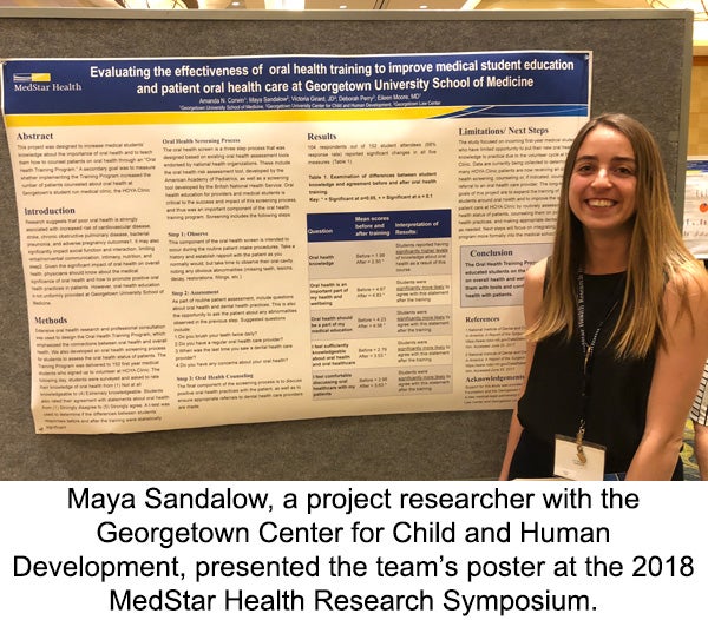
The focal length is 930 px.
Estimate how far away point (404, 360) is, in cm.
200.3
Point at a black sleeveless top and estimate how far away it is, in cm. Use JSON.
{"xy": [605, 387], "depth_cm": 176.2}
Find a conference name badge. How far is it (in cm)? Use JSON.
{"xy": [578, 460], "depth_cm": 179.0}
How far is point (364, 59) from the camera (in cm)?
190.2
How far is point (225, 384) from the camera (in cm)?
197.5
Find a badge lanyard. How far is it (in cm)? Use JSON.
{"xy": [588, 356], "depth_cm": 178.0}
